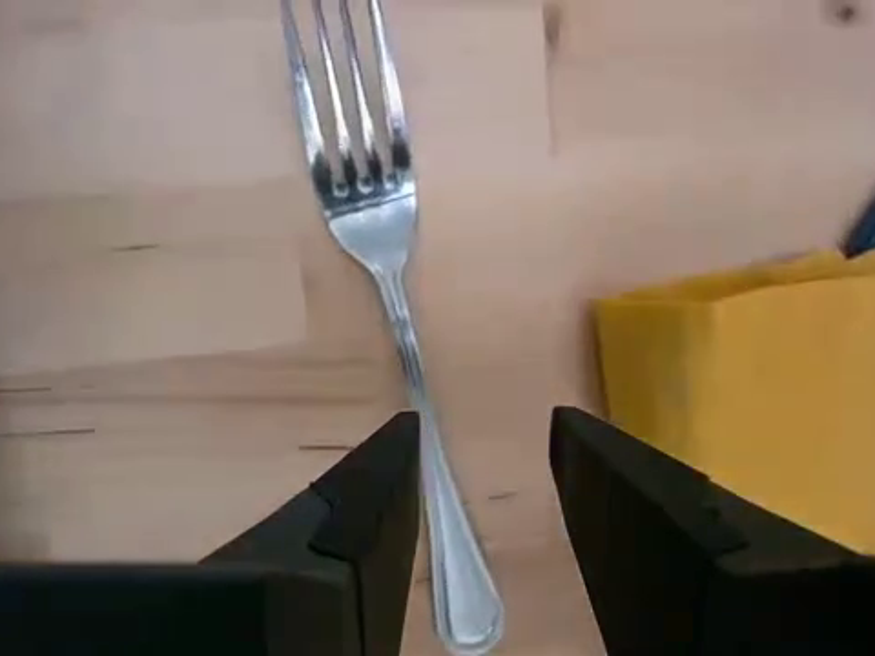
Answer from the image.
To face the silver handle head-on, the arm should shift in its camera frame down.
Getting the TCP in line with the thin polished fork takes 3.1 cm left and 3.8 cm up.
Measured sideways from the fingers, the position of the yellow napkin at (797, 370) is 9.3 cm right.
